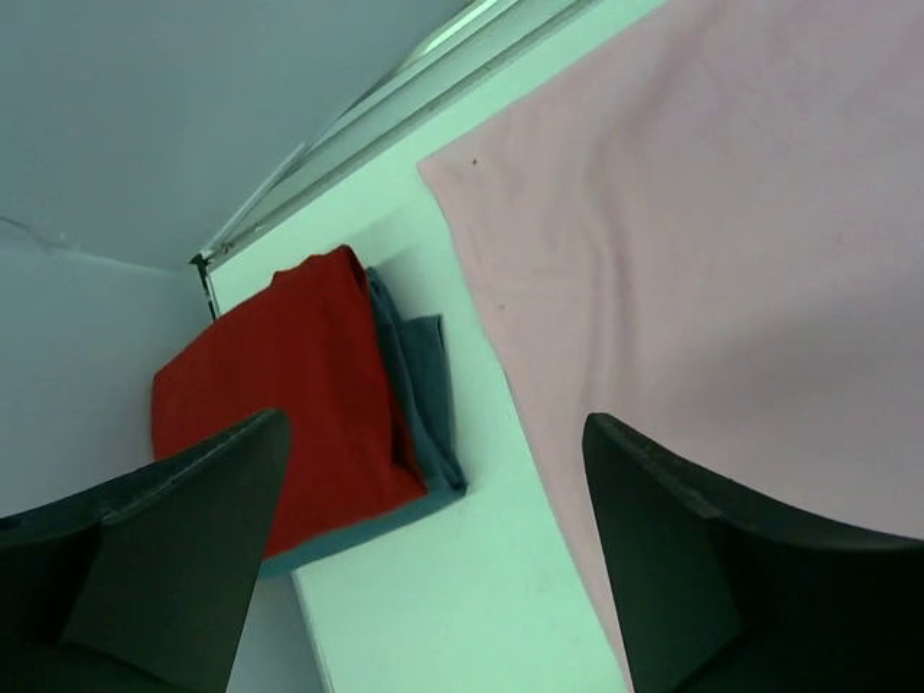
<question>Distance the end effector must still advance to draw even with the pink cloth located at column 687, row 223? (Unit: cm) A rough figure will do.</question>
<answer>22</answer>
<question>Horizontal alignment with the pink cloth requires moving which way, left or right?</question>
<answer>right</answer>
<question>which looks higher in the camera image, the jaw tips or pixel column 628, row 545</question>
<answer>the jaw tips</answer>
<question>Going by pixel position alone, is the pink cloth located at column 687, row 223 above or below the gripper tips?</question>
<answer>above</answer>
